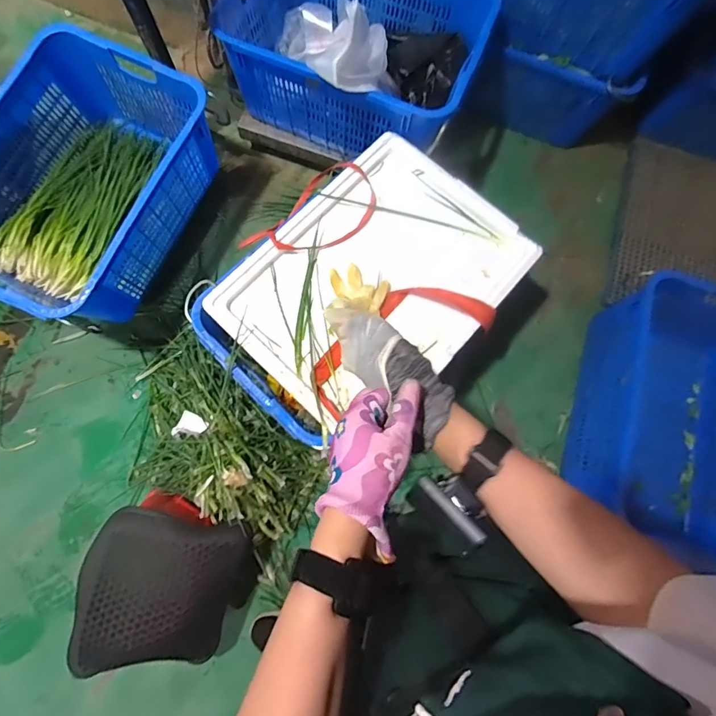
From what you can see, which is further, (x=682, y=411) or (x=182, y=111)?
(x=682, y=411)

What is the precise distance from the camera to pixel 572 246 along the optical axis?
1355 mm

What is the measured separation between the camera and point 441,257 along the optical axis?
3.117ft

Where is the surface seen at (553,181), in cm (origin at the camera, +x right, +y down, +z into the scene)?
(63.5, -58.7, 137.7)

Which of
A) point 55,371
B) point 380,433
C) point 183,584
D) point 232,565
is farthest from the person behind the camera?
point 55,371

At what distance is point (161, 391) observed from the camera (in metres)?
1.146

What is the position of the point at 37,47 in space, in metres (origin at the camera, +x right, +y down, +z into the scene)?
(-0.728, -0.705, 0.864)

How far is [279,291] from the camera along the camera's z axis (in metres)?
0.904

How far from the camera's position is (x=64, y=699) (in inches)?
43.35

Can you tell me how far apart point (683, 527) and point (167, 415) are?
1.356m

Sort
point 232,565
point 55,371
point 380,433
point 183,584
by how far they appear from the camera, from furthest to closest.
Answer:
point 55,371 > point 232,565 > point 183,584 > point 380,433

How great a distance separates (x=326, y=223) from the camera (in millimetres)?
935

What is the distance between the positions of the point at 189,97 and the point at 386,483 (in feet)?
3.285

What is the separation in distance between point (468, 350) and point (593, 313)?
1.333 ft

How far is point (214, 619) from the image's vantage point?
1000mm

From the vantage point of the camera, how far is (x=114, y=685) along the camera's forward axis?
1.156 meters

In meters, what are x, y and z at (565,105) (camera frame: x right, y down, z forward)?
(0.647, -0.800, 1.288)

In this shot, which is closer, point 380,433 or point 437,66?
point 380,433

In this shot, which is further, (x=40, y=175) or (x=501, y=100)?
(x=501, y=100)

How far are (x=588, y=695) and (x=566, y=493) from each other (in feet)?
0.577

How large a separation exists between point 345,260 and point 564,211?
2.854 feet

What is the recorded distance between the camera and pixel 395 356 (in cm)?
41.5

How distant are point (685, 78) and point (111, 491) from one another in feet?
6.337
